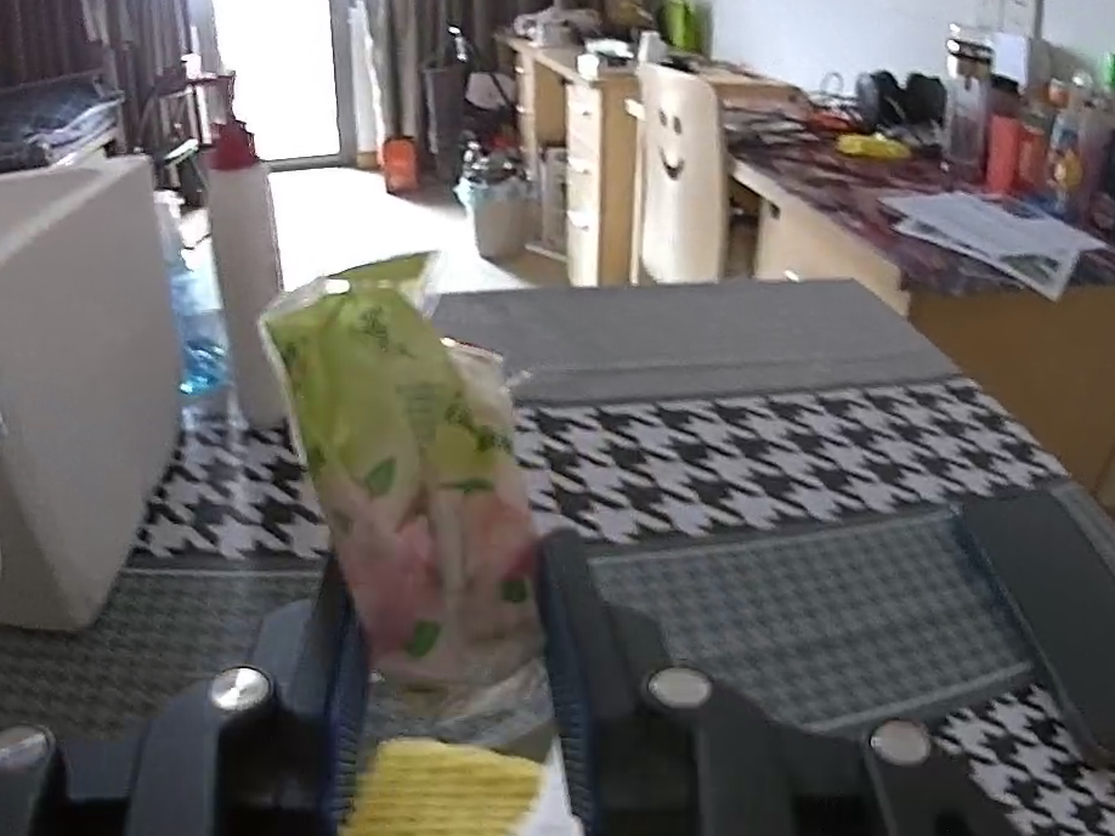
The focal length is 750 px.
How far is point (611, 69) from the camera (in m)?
1.784
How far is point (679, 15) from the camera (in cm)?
235.7
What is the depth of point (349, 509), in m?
0.109
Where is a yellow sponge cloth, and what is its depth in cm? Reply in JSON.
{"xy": [431, 832], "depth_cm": 18.2}
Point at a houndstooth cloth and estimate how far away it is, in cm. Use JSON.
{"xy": [759, 468], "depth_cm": 37.6}
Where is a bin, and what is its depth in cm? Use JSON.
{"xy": [43, 383], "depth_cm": 24.8}
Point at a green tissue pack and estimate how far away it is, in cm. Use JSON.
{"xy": [419, 456], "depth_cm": 11.3}
